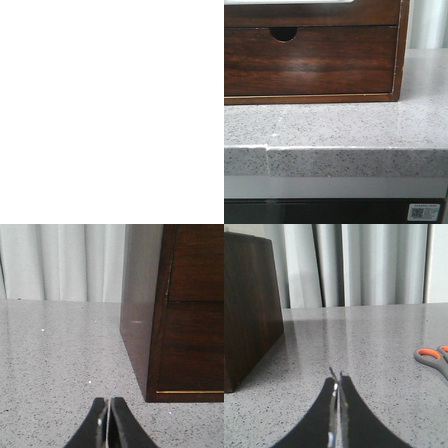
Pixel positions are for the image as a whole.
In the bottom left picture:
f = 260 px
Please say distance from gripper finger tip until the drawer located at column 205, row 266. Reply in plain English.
The gap from the gripper tips to the drawer located at column 205, row 266 is around 0.191 meters.

